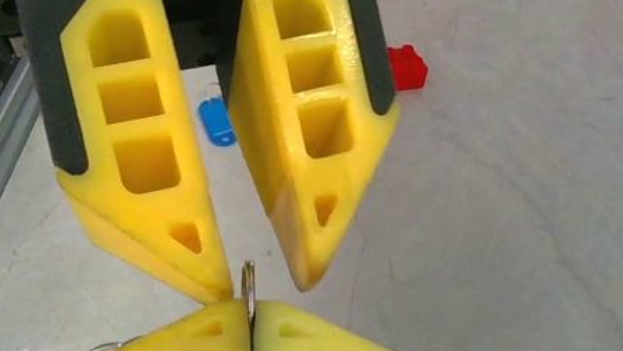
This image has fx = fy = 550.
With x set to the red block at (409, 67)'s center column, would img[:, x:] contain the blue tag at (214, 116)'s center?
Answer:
no
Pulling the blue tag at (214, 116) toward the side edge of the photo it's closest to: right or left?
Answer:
left
